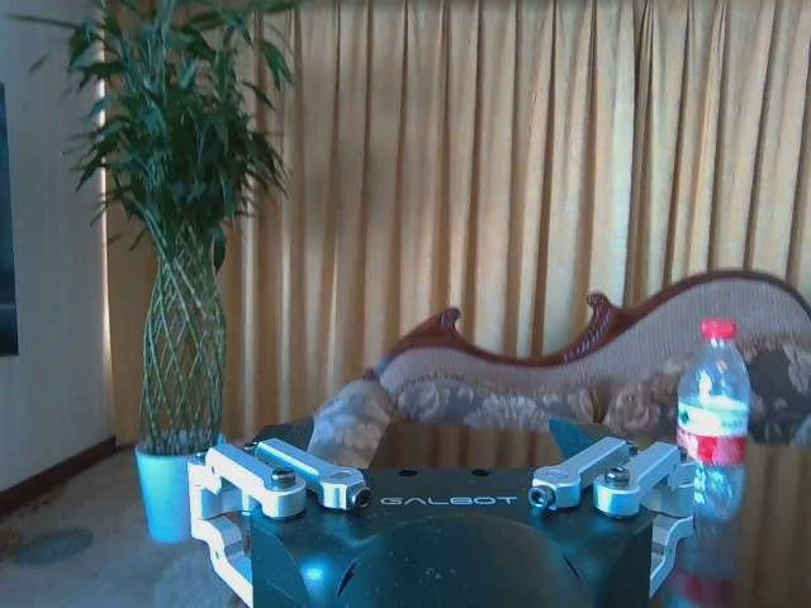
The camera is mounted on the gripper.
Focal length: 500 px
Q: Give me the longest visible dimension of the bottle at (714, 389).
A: 20.8 cm.
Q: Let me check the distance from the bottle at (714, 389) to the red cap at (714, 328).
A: 6.4 cm.
